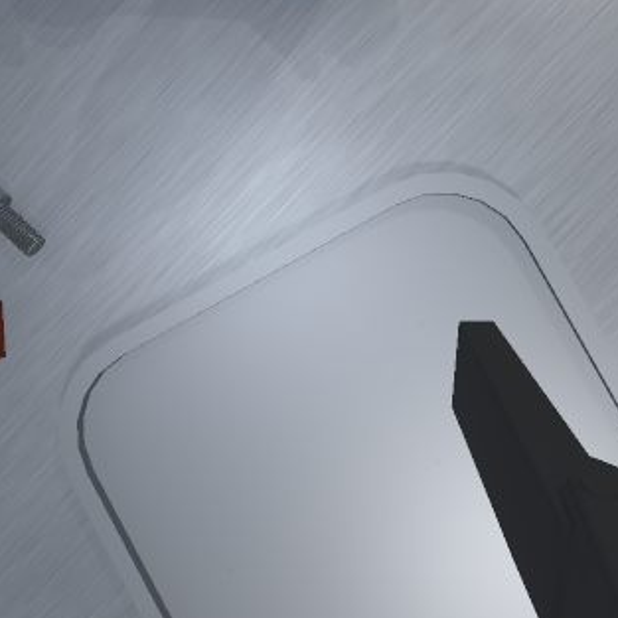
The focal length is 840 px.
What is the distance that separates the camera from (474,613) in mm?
322

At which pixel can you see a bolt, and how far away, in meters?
(4,220), 0.316 meters

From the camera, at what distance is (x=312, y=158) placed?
1.038ft

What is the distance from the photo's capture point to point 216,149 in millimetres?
319

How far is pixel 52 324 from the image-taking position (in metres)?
0.33

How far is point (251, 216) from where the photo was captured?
320mm
